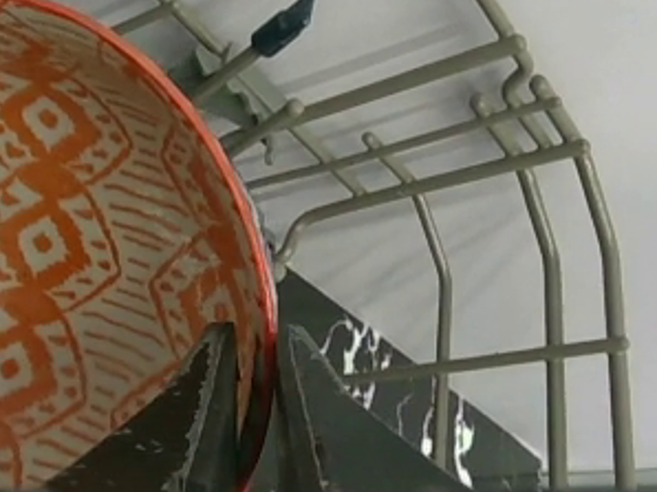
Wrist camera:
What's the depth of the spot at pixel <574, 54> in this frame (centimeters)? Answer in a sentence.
Seen from the camera, the spot at pixel <574, 54> lies at a depth of 26.7 centimeters.
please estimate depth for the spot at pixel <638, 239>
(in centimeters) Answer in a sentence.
The spot at pixel <638, 239> has a depth from the camera of 36.0 centimeters.
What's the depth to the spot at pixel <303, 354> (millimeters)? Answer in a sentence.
Looking through the camera, the spot at pixel <303, 354> is about 123 millimeters away.
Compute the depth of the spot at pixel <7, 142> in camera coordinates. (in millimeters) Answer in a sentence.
The z-distance from the camera to the spot at pixel <7, 142> is 158 millimeters.
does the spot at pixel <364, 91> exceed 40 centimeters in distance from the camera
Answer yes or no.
no
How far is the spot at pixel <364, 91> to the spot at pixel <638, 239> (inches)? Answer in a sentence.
The actual distance between the spot at pixel <364, 91> and the spot at pixel <638, 239> is close to 5.9 inches.
